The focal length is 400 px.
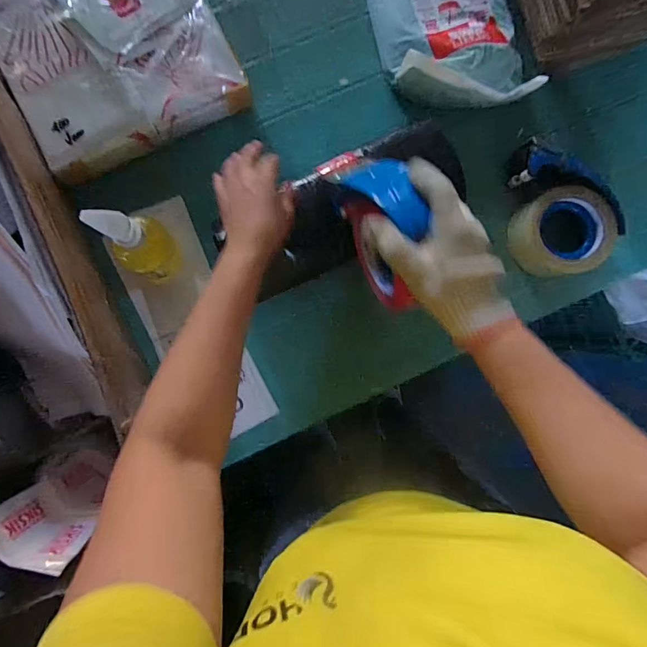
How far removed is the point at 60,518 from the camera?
1.222ft

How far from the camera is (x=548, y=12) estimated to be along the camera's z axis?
0.47m

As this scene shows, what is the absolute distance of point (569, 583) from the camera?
21.5 cm

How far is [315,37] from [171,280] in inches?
14.97

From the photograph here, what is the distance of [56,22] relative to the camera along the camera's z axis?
1.373 ft

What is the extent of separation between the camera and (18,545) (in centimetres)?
32.5

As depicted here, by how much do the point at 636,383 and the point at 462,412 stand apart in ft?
2.26

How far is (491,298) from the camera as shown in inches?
13.06

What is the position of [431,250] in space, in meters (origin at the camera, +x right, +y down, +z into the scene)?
(0.086, -0.060, 0.326)

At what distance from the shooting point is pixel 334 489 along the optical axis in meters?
0.52

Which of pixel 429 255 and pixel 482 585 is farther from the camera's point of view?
pixel 429 255

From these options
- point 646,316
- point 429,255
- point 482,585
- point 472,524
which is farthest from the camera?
point 646,316

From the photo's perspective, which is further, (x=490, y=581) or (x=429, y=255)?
(x=429, y=255)

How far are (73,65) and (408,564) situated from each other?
582 mm

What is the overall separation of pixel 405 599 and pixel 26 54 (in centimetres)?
62.4

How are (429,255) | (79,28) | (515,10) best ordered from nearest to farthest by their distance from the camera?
(429,255) → (79,28) → (515,10)

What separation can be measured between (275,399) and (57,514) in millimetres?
245

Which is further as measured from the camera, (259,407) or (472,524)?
(259,407)

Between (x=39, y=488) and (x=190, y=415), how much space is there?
212 millimetres

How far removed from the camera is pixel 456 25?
496 millimetres

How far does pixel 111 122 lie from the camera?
1.436ft

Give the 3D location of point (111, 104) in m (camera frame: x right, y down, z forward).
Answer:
(-0.249, -0.257, 0.435)

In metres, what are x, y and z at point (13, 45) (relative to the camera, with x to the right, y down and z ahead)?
(-0.359, -0.321, 0.414)
